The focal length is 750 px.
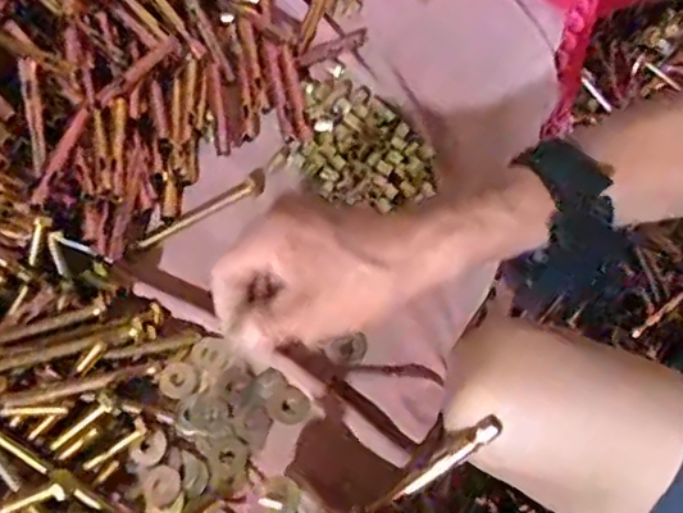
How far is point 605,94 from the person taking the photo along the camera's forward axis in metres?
0.983

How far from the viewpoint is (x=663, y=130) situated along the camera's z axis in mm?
380

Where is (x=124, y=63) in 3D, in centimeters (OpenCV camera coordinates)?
(-17.1, -15.2, 59.3)

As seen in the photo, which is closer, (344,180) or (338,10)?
(344,180)

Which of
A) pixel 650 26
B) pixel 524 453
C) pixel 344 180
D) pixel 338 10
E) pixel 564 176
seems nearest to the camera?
pixel 564 176

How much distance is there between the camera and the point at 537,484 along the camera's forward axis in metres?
0.475

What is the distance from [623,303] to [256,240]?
1.963ft

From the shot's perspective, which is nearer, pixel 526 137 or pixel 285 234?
pixel 285 234

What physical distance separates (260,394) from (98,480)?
11.6 centimetres

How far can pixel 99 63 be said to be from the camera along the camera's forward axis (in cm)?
59.0

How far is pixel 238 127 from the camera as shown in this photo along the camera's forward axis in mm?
596

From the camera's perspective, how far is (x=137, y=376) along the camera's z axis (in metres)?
0.505

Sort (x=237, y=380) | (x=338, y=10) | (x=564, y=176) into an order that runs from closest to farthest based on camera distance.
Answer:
(x=564, y=176) → (x=237, y=380) → (x=338, y=10)

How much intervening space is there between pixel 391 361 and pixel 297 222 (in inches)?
6.19

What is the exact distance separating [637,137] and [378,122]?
0.238 meters

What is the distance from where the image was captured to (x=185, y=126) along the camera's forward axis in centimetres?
57.0

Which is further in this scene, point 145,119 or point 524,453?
point 145,119

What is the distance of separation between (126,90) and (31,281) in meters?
0.162

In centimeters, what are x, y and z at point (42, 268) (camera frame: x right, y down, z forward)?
(-20.5, 0.8, 51.6)

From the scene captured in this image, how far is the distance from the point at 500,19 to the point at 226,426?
15.84 inches

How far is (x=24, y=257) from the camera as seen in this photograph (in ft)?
1.688

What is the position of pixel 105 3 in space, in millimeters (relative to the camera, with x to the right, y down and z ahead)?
(-189, -203, 604)

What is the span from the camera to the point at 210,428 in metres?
0.497
